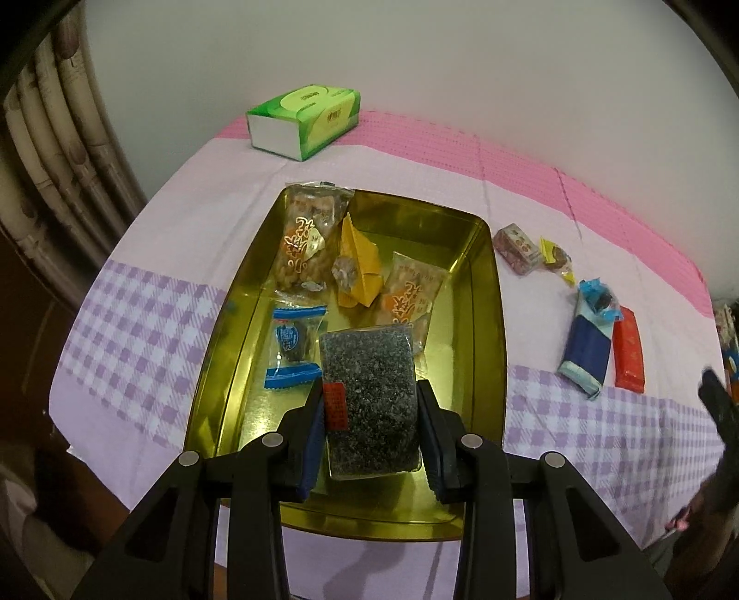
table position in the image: (153, 258)
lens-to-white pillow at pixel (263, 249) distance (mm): not in this picture
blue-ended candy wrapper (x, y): (293, 341)
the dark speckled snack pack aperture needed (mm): 34
